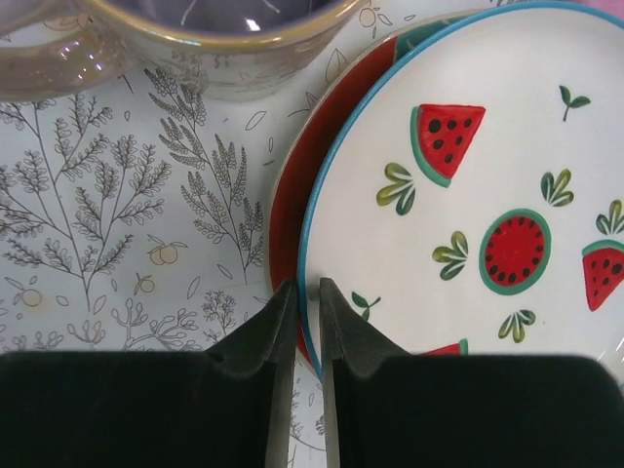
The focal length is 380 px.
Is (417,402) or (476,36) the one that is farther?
(476,36)

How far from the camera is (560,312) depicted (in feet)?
0.663

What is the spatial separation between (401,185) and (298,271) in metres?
0.058

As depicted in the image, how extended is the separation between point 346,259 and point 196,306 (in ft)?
0.301

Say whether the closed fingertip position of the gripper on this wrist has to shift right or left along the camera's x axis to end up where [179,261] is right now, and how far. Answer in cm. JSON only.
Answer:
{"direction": "left", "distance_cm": 6.7}

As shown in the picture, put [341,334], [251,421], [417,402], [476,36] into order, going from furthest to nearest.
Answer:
[476,36] > [341,334] > [251,421] > [417,402]

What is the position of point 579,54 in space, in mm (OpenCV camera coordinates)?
(115, -79, 163)

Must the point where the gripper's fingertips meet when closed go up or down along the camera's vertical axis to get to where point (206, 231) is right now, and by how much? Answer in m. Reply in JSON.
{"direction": "up", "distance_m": 0.023}

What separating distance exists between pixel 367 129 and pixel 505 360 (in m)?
0.130

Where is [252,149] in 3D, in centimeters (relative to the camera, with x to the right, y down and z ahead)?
(-3.0, -4.4, 18.9)

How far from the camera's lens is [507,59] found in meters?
0.157

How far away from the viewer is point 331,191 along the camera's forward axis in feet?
0.502

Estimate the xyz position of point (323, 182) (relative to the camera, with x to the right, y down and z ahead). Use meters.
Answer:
(0.004, -0.022, 0.149)

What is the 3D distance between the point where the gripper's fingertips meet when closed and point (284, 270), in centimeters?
2.9

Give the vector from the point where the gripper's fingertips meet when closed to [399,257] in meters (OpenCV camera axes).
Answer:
(0.040, -0.010, 0.020)

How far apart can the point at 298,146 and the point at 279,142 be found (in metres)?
0.029

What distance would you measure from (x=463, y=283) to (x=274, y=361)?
0.447 ft

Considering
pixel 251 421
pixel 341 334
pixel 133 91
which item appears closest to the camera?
pixel 251 421

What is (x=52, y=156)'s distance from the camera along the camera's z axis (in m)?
0.174

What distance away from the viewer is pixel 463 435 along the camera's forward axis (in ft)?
0.098

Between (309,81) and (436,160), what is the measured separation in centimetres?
7.2

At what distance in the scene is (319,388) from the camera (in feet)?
0.755

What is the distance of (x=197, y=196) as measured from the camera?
0.190 metres

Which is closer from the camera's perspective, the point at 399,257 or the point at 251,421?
the point at 251,421

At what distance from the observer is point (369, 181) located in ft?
0.518

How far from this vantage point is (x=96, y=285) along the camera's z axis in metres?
0.192

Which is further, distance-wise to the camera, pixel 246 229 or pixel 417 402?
pixel 246 229
